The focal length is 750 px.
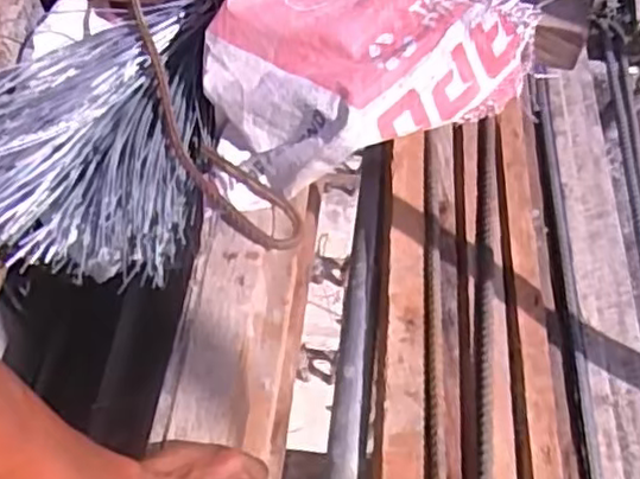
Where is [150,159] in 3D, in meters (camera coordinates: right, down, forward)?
(-0.140, -0.067, 0.618)

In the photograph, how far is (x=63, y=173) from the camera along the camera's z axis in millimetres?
619

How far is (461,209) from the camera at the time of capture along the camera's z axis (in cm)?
102.3

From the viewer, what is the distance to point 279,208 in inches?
23.80

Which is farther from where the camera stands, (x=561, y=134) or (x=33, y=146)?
(x=561, y=134)

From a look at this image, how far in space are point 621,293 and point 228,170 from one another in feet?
2.062

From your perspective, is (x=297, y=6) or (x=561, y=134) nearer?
(x=297, y=6)

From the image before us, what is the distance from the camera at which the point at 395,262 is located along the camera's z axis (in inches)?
38.48

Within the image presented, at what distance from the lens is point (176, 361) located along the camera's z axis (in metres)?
0.541

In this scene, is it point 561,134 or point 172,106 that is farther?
point 561,134

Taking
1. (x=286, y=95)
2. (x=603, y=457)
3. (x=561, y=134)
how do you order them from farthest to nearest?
(x=561, y=134)
(x=603, y=457)
(x=286, y=95)

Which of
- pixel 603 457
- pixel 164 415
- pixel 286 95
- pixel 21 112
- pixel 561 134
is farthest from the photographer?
pixel 561 134

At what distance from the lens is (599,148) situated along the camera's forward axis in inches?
44.61

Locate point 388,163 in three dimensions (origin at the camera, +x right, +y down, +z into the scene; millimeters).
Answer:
(97, -108, 1049)

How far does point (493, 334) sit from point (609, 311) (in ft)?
0.575

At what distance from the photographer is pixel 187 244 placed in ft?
2.057

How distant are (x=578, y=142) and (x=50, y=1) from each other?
2.561 ft

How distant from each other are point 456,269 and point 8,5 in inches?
24.10

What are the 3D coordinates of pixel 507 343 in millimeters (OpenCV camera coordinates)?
(231, 126, 939)

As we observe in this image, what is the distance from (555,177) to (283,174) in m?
0.625

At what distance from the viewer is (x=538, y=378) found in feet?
2.999

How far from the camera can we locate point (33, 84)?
0.685 metres

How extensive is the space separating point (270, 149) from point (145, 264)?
0.138m
